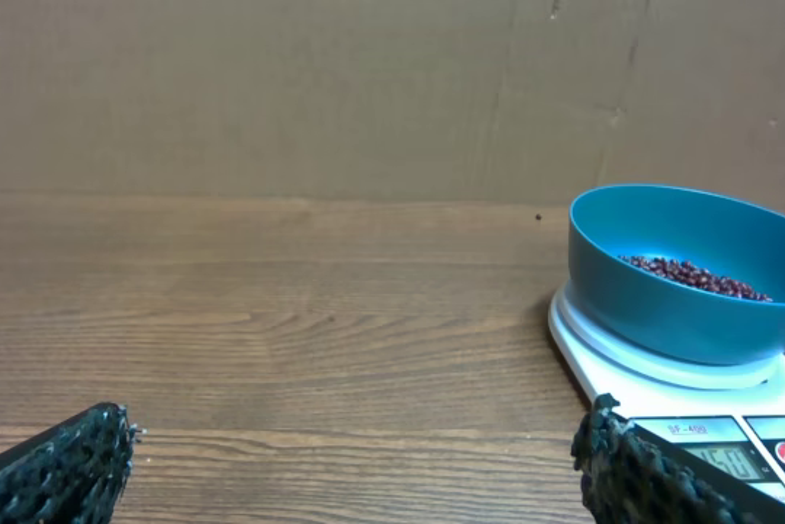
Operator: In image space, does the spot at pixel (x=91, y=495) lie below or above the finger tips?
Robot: In the photo, the spot at pixel (x=91, y=495) is below the finger tips.
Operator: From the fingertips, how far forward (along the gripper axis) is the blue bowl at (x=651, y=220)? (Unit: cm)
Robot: 30 cm from the fingertips.
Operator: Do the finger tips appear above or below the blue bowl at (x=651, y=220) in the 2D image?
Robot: In the 2D image, the finger tips are below the blue bowl at (x=651, y=220).
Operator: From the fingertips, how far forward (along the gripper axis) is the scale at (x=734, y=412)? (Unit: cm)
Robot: 15 cm from the fingertips.
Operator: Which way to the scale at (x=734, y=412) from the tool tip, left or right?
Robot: It's right for the scale at (x=734, y=412).
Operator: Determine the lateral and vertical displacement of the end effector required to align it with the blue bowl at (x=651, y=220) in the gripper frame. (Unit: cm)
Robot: Go 25 cm right and 7 cm down.
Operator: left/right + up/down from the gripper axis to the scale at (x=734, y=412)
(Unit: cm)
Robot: Go 23 cm right and 14 cm down.
